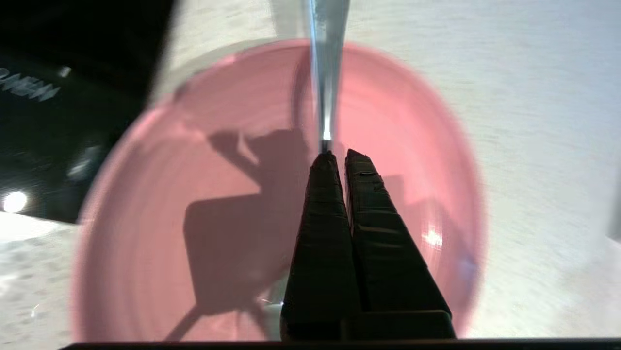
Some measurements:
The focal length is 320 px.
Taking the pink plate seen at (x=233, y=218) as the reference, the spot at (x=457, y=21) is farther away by 6.3 cm.
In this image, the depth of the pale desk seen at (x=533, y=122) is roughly 25.6 cm.
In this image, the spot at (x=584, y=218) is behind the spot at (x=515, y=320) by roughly 4.2 cm.
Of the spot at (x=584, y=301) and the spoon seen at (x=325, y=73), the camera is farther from the spot at (x=584, y=301).
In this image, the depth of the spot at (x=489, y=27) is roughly 22.5 cm.
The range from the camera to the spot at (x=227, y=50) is 14.6 cm.
